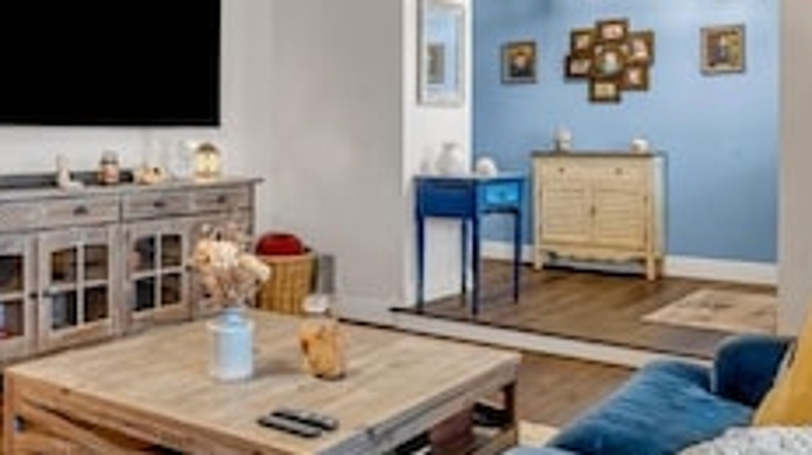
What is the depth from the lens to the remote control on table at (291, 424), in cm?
204.8
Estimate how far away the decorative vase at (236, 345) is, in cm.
238.9
